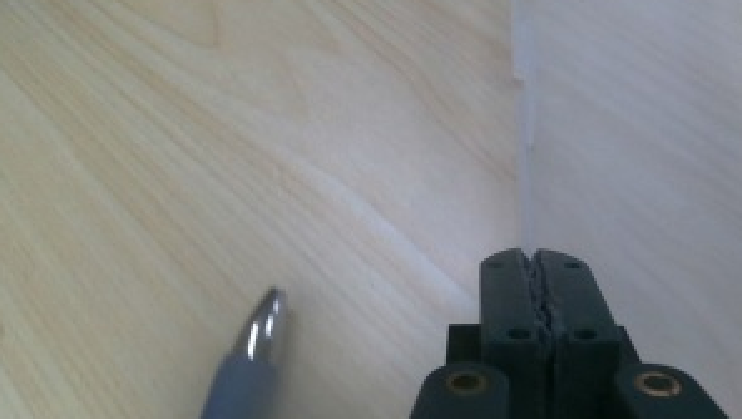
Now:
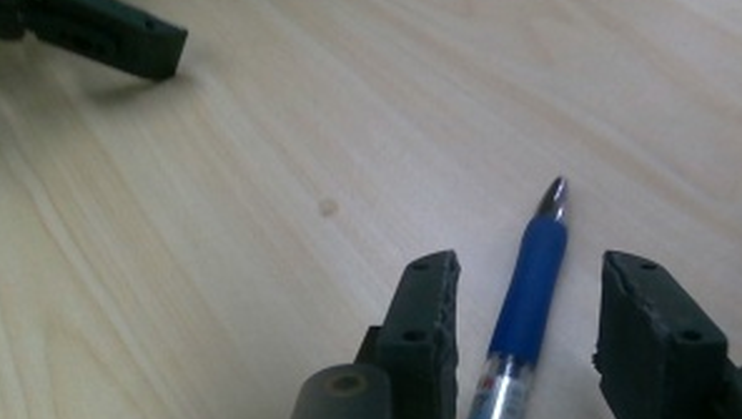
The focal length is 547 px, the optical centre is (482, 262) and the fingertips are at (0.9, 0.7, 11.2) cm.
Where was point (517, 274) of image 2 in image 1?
out of view
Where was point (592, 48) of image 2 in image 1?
[356, 89]
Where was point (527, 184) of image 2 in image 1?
[249, 287]
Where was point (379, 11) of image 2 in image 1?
[104, 40]
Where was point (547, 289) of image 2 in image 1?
out of view
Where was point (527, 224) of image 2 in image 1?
[219, 362]
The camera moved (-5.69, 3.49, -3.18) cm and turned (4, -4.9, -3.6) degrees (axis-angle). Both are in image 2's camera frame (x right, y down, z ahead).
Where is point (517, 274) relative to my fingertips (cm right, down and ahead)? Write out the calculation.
Same point in image 1: out of view, so can't triangulate
Estimated depth ≈ 13.6 cm
Right of the camera = (x - centre x) × depth / focal length = (517 - 482) × 13.6 / 547 = 0.9 cm
Down from the camera = (y - centre y) × depth / focal length = (274 - 262) × 13.6 / 547 = 0.3 cm
Offset = (right, down, depth) - fingertips = (0.9, 0.3, 13.6) - (0.9, 0.7, 11.2) = (0.0, -0.4, 2.4) cm
Between the fingers? no
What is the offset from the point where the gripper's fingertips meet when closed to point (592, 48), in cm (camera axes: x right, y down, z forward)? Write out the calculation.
Same point in image 1: (356, 89)
Lens distortion: small
Corrected for the turn = (356, 89) rotated by (-4, 4.9, 3.6) degrees = (416, 127)
Shift in x = 416 - 592 = -176 px
Pixels from centre = 416 - 482 = -66 px
Depth = (focal length × move right - pixels from centre × move ahead) / shift = (547 × (-5.69) - (-66) × (-3.18)) / (-176) = (-3112.43 - 209.88) / (-176) = -3322.31 / (-176) = 18.9 cm
Right of the camera = (x - centre x) × depth / focal length = (592 - 482) × 18.9 / 547 = 3.8 cm
Down from the camera = (y - centre y) × depth / focal length = (48 - 262) × 18.9 / 547 = -7.4 cm
Offset = (right, down, depth) - fingertips = (3.8, -7.4, 18.9) - (0.9, 0.7, 11.2) = (2.9, -8.1, 7.7) cm
Between the fingers? no
